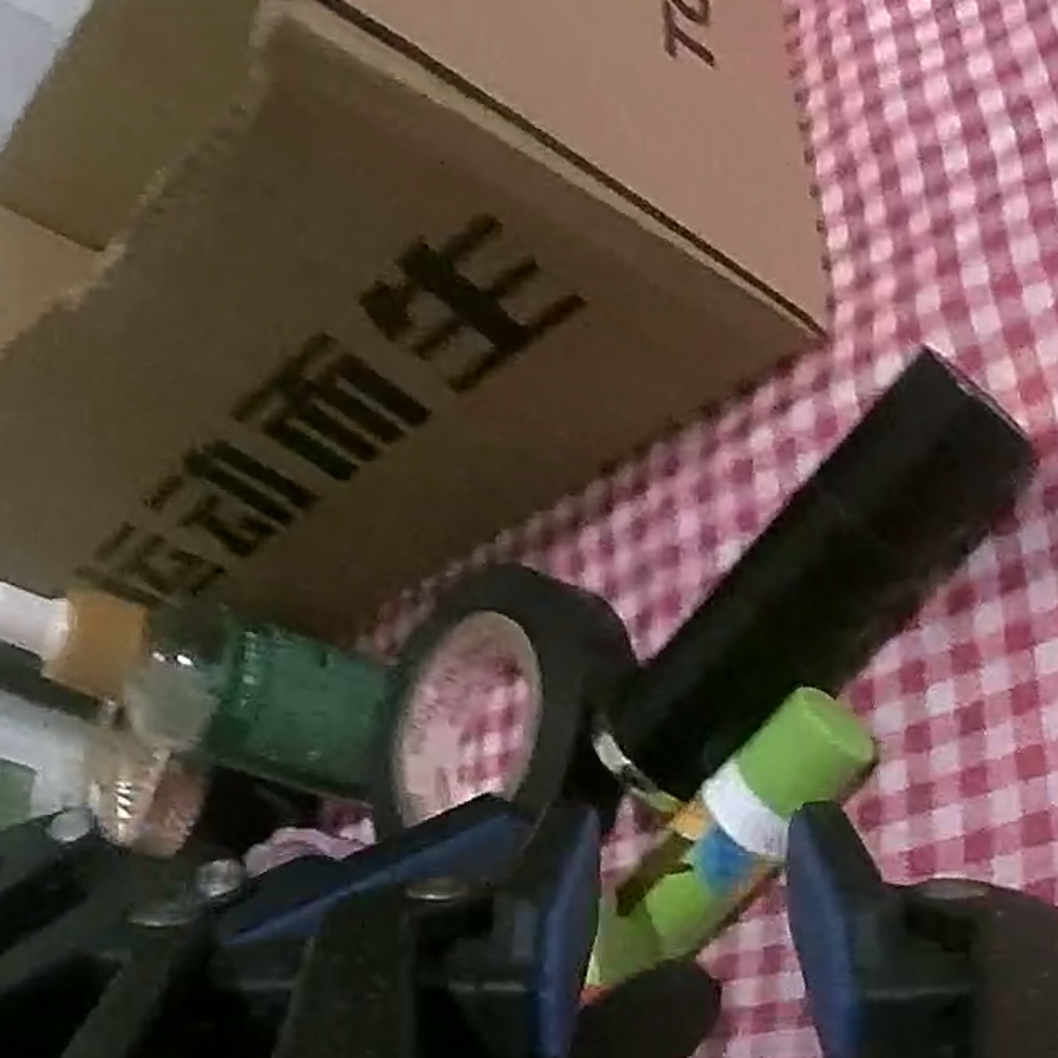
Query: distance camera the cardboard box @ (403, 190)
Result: From the viewpoint of this photo, the cardboard box @ (403, 190) is 17.1 cm away.
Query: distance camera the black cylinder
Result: From the viewpoint of this photo, the black cylinder is 17.0 cm away.
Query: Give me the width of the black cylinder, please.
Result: The black cylinder has a width of 2.4 cm.
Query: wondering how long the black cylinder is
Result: In the real world, the longest dimension of the black cylinder is about 7.6 cm.
